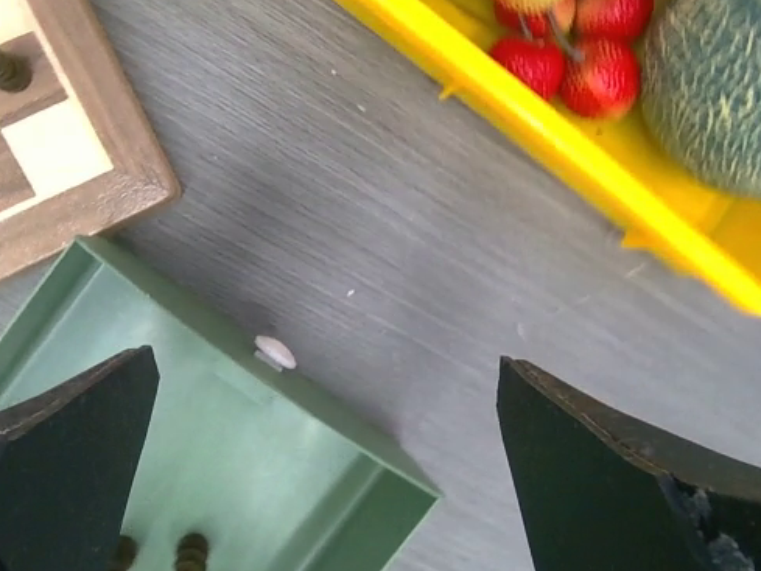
claw tip to the glossy checkered wooden board near [49, 164] distance: 17.2cm
the yellow-green fruit near [738, 47] left-right relation to gripper: Right
remaining stroke from fingertips to the yellow-green fruit near [738, 47]: 14.0cm
distance from fingertips to the green tray near [302, 495]: 18.4cm
